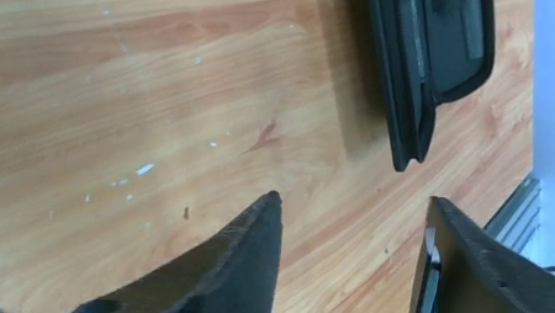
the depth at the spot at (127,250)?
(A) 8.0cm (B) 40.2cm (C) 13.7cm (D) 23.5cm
D
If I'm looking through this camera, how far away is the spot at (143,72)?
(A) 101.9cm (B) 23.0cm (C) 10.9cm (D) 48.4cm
B
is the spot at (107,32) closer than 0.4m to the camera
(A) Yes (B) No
A
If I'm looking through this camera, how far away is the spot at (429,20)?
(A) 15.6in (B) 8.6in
A
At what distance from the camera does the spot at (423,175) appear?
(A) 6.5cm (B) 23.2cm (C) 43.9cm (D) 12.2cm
C
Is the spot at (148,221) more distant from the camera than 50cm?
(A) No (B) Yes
A
